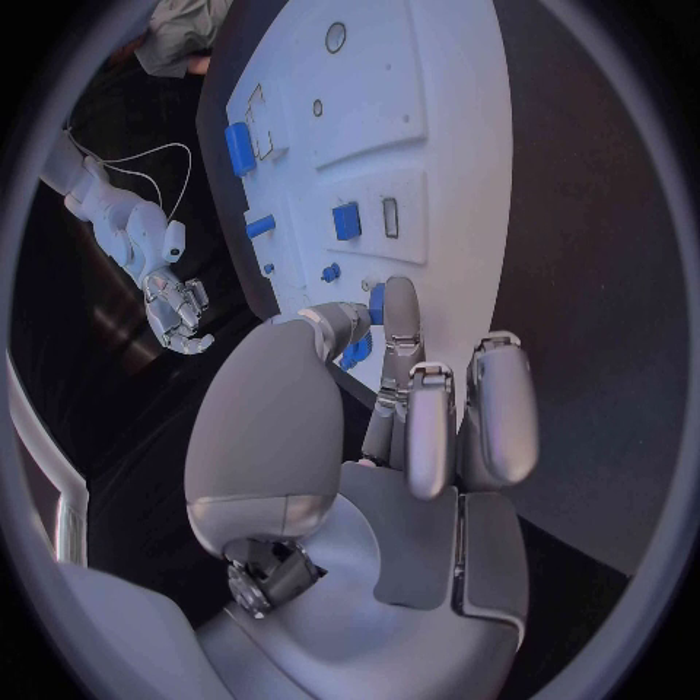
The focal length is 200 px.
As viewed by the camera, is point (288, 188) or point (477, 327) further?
point (288, 188)

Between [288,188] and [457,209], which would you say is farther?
[288,188]

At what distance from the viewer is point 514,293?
0.106 metres

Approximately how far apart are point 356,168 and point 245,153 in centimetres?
18.8

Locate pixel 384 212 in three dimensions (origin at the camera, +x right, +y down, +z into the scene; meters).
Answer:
(0.024, -0.085, 0.137)

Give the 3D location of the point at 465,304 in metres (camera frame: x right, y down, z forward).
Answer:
(0.086, -0.028, 0.135)

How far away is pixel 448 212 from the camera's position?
0.111m

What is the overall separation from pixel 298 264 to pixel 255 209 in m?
0.120

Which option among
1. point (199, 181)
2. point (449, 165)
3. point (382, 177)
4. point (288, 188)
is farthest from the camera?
point (199, 181)

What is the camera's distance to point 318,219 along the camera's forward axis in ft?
0.635

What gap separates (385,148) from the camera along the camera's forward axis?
0.114m

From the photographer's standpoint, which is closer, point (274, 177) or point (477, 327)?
point (477, 327)

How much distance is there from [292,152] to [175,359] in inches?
55.70

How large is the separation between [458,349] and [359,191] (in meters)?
0.136

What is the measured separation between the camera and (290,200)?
0.210 m

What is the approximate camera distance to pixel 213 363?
107.1cm

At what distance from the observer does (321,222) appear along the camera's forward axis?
0.193 metres

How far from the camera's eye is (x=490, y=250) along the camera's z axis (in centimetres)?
10.4

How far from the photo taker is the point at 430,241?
0.424 ft

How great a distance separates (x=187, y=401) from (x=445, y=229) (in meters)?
1.291

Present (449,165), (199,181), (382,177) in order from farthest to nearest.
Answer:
(199,181) → (382,177) → (449,165)

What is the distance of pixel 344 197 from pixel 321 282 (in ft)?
0.355

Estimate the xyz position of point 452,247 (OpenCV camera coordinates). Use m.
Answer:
(0.070, -0.058, 0.121)
